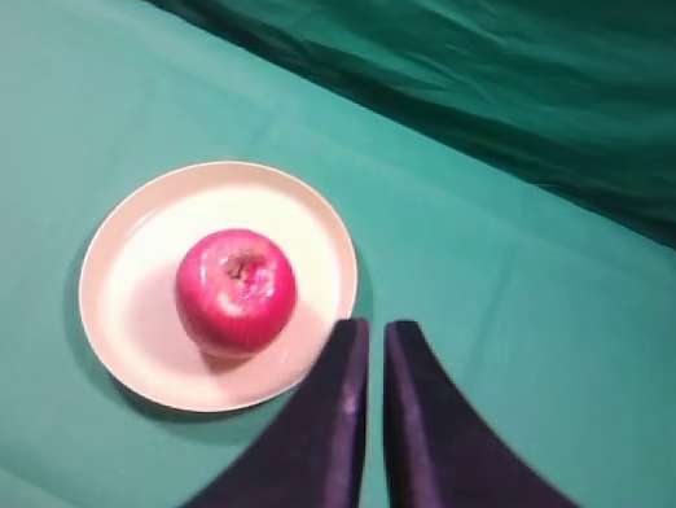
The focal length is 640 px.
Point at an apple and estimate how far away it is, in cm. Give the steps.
Location: (236, 277)
Opposite edges: (236, 228), (236, 358)
Size in the image = 358 − 228 = 130 px
Actual size ≈ 8.0 cm
Depth = focal length × actual size / size in the image = 640 × 8.0 / 130 = 39.4 cm
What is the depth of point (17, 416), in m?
0.399
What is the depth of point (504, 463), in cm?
7.4
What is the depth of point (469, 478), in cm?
7.0
